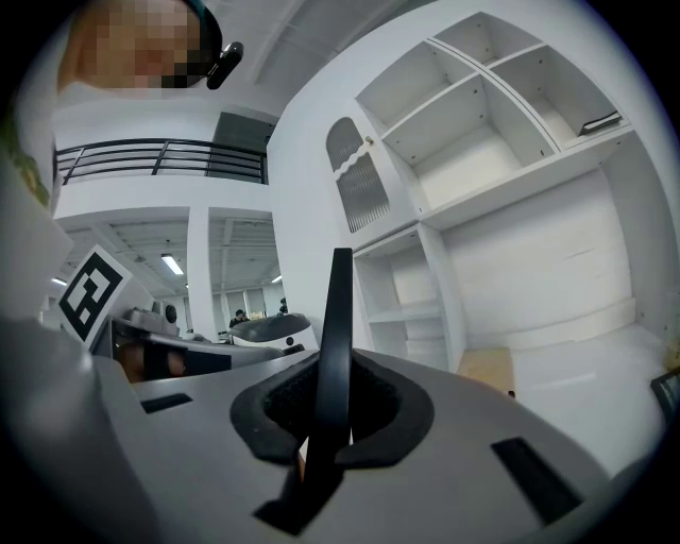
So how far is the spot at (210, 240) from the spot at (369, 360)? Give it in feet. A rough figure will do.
Looks like 10 ft.

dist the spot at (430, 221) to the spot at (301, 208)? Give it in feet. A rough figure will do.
Somewhere around 4 ft.

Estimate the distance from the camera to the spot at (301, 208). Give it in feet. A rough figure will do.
Maybe 5 ft.

